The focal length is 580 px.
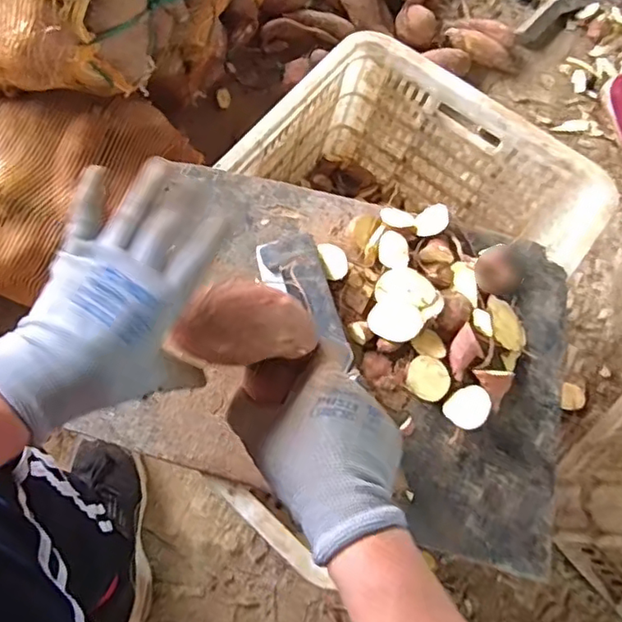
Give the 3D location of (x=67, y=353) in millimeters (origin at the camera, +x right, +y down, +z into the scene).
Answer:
(-136, 23, 309)

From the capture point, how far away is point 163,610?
0.765 m

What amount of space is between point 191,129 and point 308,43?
0.266m

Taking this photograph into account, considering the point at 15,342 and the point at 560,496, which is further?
the point at 560,496

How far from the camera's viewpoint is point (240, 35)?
90.3 cm

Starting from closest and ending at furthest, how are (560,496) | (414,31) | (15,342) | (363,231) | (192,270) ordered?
(15,342)
(192,270)
(363,231)
(560,496)
(414,31)

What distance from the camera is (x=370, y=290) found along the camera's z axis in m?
0.592

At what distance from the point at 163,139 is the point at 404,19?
0.553m

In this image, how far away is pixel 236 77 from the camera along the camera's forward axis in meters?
0.963

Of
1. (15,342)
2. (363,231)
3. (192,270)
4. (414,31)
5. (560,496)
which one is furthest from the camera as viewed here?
(414,31)

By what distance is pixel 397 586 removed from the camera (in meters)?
0.339

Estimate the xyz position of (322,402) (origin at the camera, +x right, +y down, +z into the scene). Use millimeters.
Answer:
(4, 55, 384)

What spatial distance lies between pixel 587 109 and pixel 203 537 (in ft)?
3.044

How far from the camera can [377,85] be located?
2.525ft

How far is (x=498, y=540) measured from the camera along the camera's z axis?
55.5 centimetres

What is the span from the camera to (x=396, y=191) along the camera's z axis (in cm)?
92.1

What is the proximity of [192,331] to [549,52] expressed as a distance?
976mm

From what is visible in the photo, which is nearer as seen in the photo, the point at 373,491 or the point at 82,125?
the point at 373,491

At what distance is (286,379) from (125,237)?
0.499ft

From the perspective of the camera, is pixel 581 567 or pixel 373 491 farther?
pixel 581 567

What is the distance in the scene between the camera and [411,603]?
0.336 m

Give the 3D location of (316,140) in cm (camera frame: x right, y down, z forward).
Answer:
(0.5, -25.7, 84.5)
